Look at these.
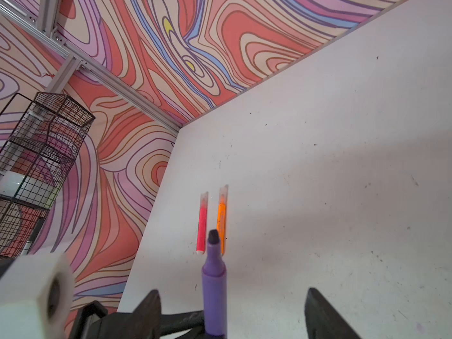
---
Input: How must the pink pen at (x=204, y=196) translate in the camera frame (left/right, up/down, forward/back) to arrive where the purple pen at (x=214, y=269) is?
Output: right 2.1 in, down 0.2 in, back 15.8 in
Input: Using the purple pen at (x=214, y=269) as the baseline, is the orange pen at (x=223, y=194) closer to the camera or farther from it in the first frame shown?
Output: farther
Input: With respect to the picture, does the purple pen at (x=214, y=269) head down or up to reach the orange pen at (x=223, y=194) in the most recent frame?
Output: up
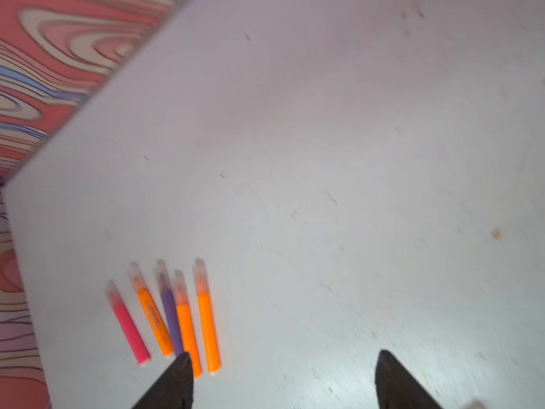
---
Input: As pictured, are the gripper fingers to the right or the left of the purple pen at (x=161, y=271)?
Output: right
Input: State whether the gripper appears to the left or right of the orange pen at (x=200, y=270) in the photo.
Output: right
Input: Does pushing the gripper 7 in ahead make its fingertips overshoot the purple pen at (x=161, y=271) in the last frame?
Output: no
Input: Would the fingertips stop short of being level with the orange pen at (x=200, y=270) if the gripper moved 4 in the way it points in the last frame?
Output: yes
